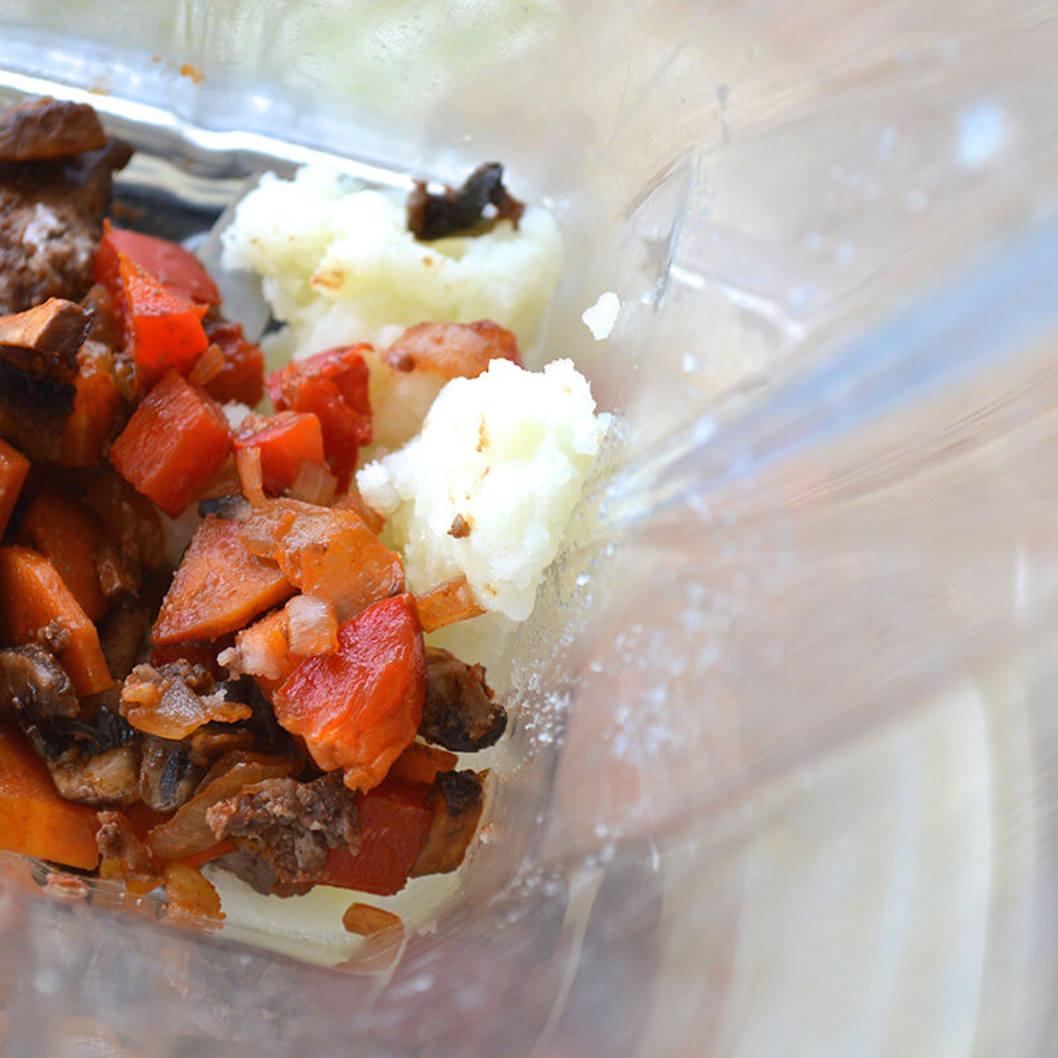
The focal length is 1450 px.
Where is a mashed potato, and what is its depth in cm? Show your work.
Pixel: (382, 265)
Endpoints: (224, 249), (554, 284)
Apparent span = sqrt((554 - 224)^2 + (284 - 249)^2) = 332 px
True span: about 5.1 cm
Distance = focal length * true span / apparent span = 1450 * 5.1 / 332 = 22.3 cm
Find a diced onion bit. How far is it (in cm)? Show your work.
Pixel: (173, 705)
Endpoints: (121, 694), (249, 716)
Apparent span = sqrt((249 - 121)^2 + (716 - 694)^2) = 130 px
True span: about 1.6 cm
Distance = focal length * true span / apparent span = 1450 * 1.6 / 130 = 17.8 cm
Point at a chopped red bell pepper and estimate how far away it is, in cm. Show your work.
Pixel: (360, 693)
Endpoints: (324, 769), (407, 595)
Apparent span = sqrt((407 - 324)^2 + (769 - 595)^2) = 193 px
True span: about 2.4 cm
Distance = focal length * true span / apparent span = 1450 * 2.4 / 193 = 18.0 cm
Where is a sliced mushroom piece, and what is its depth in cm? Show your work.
Pixel: (451, 821)
Endpoints: (431, 873), (468, 771)
Apparent span = sqrt((468 - 431)^2 + (873 - 771)^2) = 109 px
True span: about 1.4 cm
Distance = focal length * true span / apparent span = 1450 * 1.4 / 109 = 18.6 cm
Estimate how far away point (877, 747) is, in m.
0.181
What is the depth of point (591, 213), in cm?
23.2
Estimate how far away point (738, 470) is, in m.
0.201
